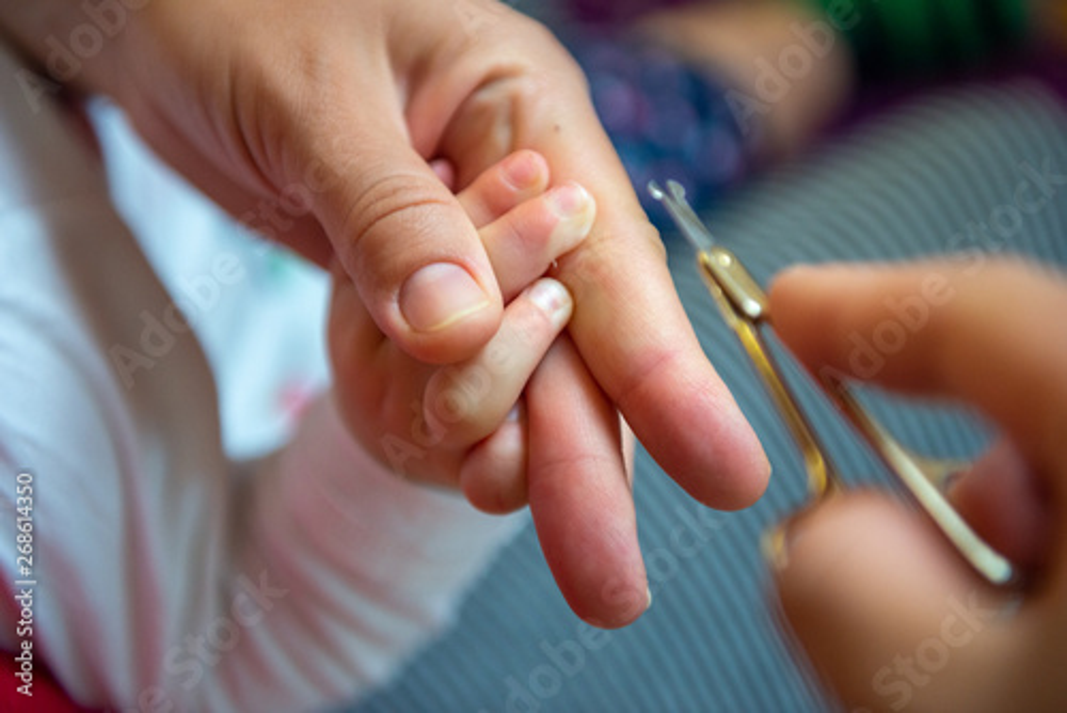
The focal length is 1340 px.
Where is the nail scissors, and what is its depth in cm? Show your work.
Position in the image: (837, 391)
Opposite edges: (649, 186), (995, 583)
Apparent span = sqrt((995 - 649)^2 + (583 - 186)^2) = 527 px
True span: about 7.8 cm
Depth = focal length * true span / apparent span = 1340 * 7.8 / 527 = 19.8 cm
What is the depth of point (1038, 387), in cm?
16.6
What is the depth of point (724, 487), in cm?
19.3
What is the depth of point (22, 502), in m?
0.250
